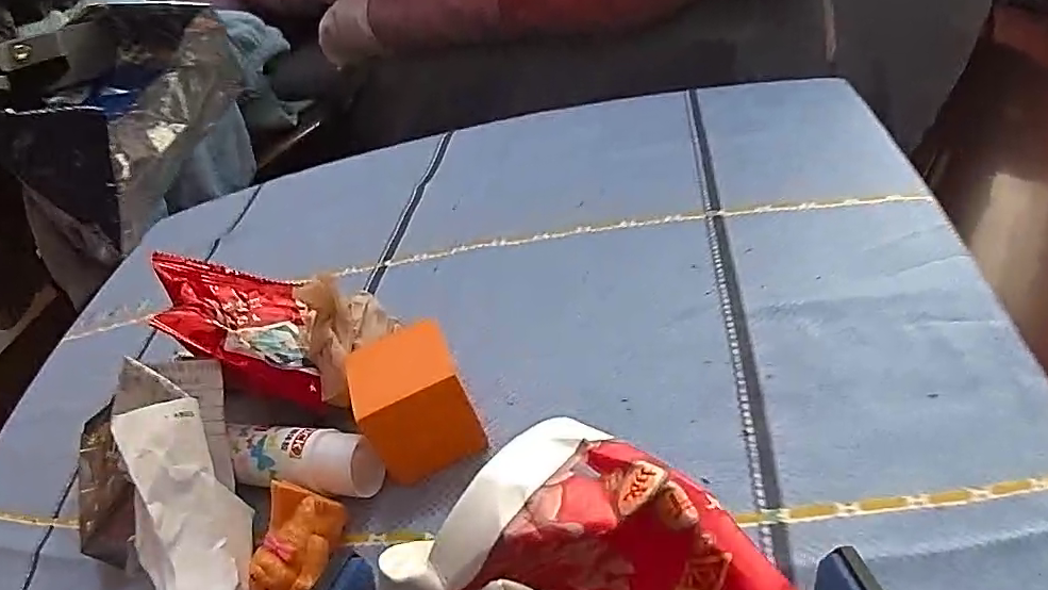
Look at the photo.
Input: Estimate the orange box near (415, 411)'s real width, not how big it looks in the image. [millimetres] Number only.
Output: 35
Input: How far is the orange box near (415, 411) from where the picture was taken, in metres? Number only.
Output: 0.194
